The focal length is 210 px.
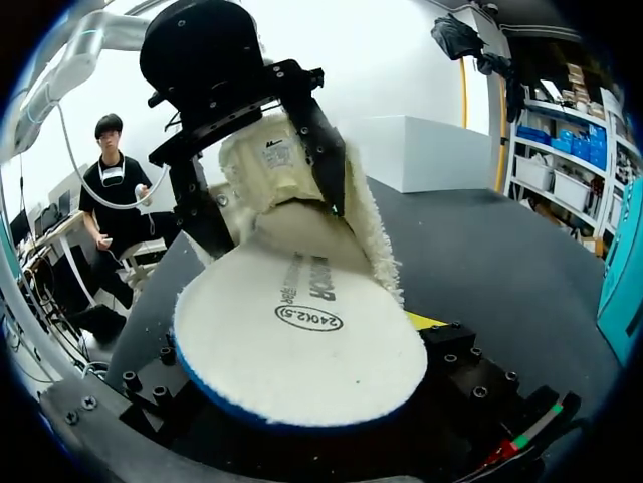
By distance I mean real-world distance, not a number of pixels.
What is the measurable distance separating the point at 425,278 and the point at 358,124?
444 mm

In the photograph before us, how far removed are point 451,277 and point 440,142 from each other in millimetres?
297

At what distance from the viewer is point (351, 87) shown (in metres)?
1.123

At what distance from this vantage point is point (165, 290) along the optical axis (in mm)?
152

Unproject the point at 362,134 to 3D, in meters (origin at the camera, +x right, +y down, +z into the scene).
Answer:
(0.093, -0.252, 0.461)

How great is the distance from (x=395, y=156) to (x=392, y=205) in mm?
119

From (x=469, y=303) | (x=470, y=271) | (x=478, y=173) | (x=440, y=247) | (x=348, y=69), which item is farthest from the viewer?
(x=348, y=69)

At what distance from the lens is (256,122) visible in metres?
0.120

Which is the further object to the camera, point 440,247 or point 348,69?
point 348,69

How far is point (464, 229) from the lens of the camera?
22.9 cm

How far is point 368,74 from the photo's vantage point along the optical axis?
106.5 cm

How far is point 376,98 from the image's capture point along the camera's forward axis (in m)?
1.152

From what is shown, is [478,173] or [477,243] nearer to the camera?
[477,243]

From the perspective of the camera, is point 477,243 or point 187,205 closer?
point 187,205

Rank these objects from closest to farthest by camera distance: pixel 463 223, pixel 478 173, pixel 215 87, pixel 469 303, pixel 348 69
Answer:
pixel 215 87, pixel 469 303, pixel 463 223, pixel 478 173, pixel 348 69

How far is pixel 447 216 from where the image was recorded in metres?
0.265

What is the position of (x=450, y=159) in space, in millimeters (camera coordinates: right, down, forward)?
(256, -160, 350)

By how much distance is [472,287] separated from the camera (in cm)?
14.0

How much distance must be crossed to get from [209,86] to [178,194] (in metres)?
0.073

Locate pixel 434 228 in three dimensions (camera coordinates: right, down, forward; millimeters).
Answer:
(135, -13, 234)

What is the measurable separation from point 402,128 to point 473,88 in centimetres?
204.0

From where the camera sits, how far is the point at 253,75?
0.323ft

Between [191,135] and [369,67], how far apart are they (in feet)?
4.799
